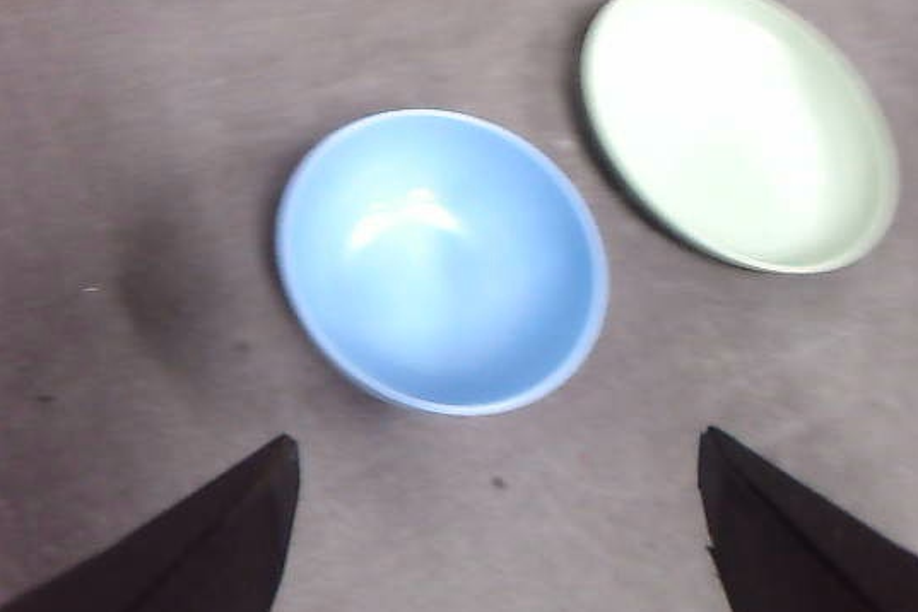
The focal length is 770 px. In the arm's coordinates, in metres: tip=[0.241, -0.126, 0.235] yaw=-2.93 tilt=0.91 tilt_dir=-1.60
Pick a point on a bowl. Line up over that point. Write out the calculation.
Bowl: pixel (441, 262)
Going straight down, the gripper lands at: (348, 609)
Error right in the picture ≈ 0.028 m
Error up in the picture ≈ 0.151 m
Picture right, in the arm's axes = (cos(yaw), sin(yaw)) = (cos(-2.93), sin(-2.93)) = (-0.978, -0.210)
Picture up, in the arm's axes = (-sin(yaw), cos(yaw)) = (0.210, -0.978)
Move = error right · picture right + error up · picture up = 0.028 · (-0.978, -0.210) + 0.151 · (0.210, -0.978) = (0.004, -0.154) m
Target = tip + move = (0.241, -0.126) + (0.004, -0.154) = (0.245, -0.280) m
Distance to move = √(0.004² + (-0.154)²) = 0.154 m
Lined up before the move (within 0.02 m)? 0.154 ≥ 0.02, so no
